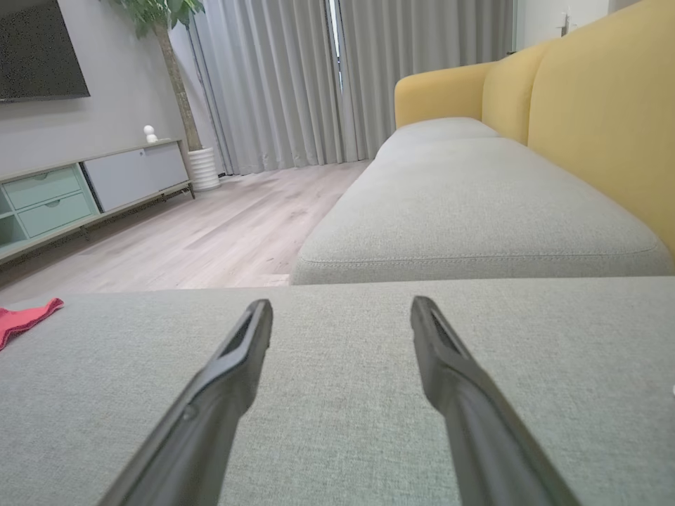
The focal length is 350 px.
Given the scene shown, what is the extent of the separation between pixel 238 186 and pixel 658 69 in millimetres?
3061

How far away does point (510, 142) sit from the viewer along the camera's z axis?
3.947 feet

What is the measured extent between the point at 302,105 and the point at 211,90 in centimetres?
97.5

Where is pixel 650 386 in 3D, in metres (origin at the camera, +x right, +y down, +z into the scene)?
(0.178, 0.075, 0.185)

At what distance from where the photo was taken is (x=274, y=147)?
375.9cm

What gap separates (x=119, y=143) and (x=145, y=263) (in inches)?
61.43

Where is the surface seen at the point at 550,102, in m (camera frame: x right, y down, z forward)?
(0.653, -0.459, 1.084)

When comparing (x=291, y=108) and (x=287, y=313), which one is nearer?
(x=287, y=313)

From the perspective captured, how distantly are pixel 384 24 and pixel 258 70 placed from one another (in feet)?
4.12

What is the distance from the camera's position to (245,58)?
11.478ft

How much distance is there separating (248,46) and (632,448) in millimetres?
4019

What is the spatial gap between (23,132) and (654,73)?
287.1 centimetres

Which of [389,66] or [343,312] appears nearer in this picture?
[343,312]

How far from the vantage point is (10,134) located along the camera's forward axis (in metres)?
2.01

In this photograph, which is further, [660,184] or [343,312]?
[660,184]

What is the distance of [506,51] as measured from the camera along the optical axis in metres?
2.98

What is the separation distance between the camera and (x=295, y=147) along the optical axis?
12.176 feet

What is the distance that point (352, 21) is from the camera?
3174mm

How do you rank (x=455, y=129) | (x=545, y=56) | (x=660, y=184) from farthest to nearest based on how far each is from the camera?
(x=455, y=129) → (x=545, y=56) → (x=660, y=184)

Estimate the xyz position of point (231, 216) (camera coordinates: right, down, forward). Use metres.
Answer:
(-0.684, -0.231, 2.270)

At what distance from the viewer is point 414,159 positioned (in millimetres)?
1051

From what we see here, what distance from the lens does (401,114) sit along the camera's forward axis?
260.5 centimetres

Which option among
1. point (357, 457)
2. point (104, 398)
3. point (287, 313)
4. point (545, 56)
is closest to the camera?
point (357, 457)
